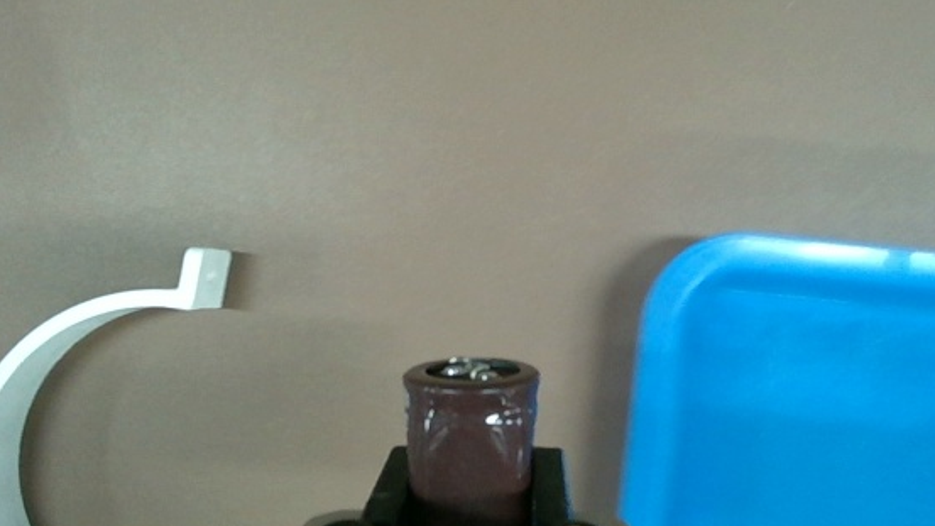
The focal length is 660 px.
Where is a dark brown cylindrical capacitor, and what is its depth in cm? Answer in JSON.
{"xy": [470, 405], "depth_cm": 13.1}
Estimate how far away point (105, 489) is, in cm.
28.9
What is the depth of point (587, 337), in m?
0.284
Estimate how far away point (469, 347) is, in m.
0.285
